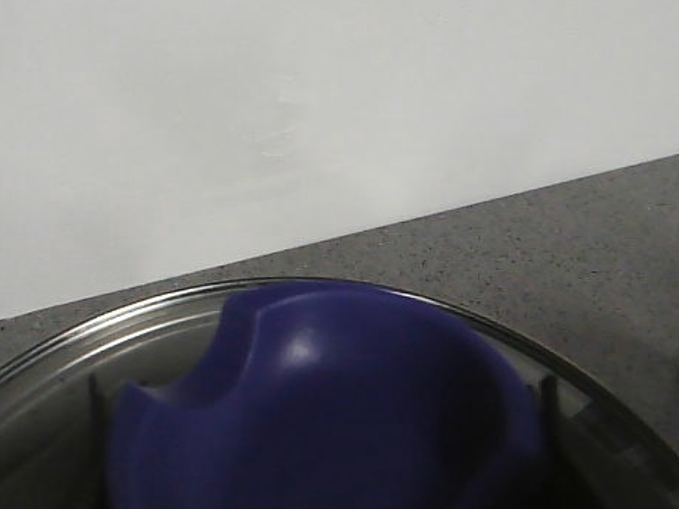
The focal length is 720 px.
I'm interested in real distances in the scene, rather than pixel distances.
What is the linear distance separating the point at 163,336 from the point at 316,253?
0.259 metres

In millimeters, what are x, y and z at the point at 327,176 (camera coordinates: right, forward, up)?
(-7, 428, 46)

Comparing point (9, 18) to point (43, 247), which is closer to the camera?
point (9, 18)

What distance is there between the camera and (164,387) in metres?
0.111

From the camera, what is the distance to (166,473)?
3.86 inches

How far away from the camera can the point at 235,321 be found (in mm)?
120

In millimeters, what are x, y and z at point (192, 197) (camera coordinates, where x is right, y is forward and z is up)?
(-80, 392, 31)

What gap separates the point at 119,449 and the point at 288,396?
29 millimetres

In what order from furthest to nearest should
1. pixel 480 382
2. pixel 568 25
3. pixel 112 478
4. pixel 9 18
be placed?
pixel 568 25, pixel 9 18, pixel 480 382, pixel 112 478

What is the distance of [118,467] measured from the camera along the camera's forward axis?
0.092 meters

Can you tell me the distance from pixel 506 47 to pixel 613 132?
0.467 feet

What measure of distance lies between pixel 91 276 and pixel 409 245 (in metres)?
0.191

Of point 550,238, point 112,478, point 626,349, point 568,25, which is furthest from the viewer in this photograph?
point 550,238

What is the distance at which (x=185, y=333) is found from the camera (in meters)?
0.190

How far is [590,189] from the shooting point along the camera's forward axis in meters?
0.523

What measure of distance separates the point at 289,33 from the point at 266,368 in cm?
27.8

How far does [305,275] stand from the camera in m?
0.426

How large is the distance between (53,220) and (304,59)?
152 mm

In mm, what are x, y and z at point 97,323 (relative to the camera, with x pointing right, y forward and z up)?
(-62, 187, -18)

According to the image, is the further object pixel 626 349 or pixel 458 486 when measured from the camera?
pixel 626 349

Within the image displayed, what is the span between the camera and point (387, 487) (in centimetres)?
10.5

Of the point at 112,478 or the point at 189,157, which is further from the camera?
the point at 189,157

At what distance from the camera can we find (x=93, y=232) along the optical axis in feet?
1.241
